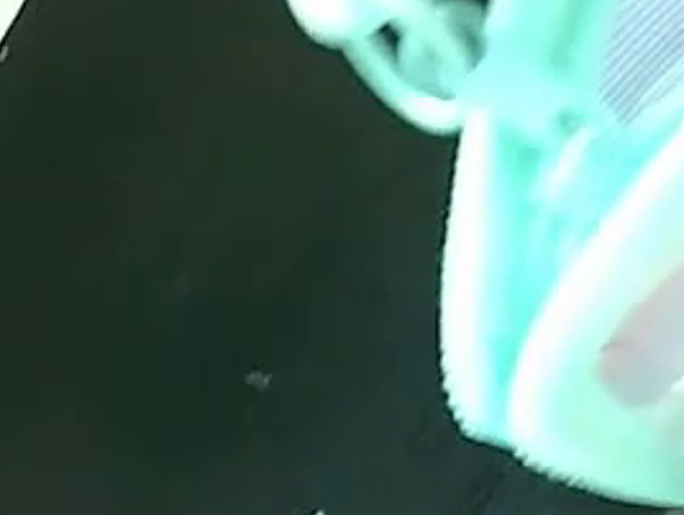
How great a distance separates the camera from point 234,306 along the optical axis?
42.6 centimetres

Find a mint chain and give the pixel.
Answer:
(388, 14)

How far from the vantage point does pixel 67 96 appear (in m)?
0.49

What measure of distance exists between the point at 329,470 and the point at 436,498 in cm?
4.4

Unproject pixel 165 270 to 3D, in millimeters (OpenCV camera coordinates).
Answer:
(-67, 5, 447)

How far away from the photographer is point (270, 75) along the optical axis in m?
0.44

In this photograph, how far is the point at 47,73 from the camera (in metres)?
0.50

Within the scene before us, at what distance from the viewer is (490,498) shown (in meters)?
0.35

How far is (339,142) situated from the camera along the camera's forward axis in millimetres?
418

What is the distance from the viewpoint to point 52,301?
0.47m

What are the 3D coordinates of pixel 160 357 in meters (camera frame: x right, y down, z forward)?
(-0.068, 0.038, 0.439)

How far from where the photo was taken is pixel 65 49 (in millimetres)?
502

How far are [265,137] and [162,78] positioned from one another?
0.193 ft
